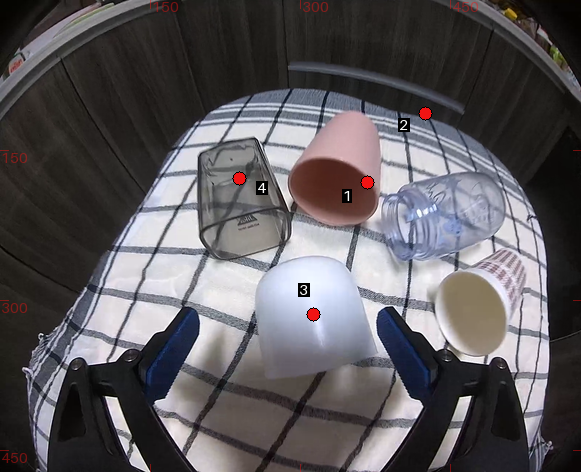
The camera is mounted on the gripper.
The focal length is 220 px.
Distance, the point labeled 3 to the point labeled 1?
0.102 m

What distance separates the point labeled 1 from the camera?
0.150 m

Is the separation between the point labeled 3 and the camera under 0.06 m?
no

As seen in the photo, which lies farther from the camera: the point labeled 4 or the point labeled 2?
the point labeled 2

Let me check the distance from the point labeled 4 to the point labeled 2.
0.700 m

